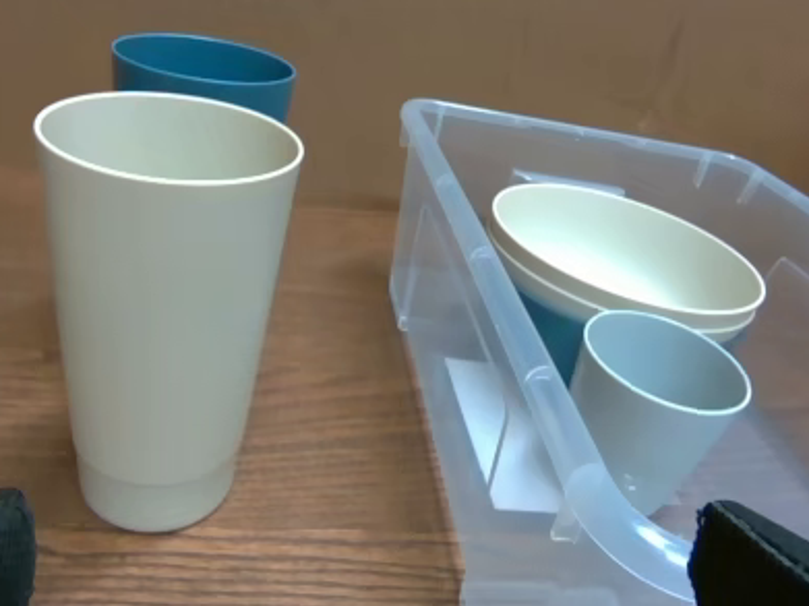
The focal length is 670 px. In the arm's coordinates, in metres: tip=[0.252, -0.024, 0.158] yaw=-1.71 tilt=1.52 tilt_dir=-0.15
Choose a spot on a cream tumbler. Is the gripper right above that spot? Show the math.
Cream tumbler: at (164, 315)
Spot straight below the gripper: below the image
Offset right in the image ≈ -0.058 m
Offset up in the image ≈ 0.122 m
Image right, in the arm's axes = (cos(yaw), sin(yaw)) = (cos(-1.71), sin(-1.71)) = (-0.139, -0.990)
Image up, in the arm's axes = (-sin(yaw), cos(yaw)) = (0.990, -0.139)
Move = offset right * image right + offset up * image up = -0.058 * (-0.139, -0.990) + 0.122 * (0.990, -0.139) = (0.129, 0.040) m
Goal = tip + move = (0.252, -0.024) + (0.129, 0.040) = (0.381, 0.016) m
Length of the move = sqrt(0.129^2 + 0.040^2) = 0.135 m
Lined up (within 0.02 m)? 0.135 >= 0.02, so no
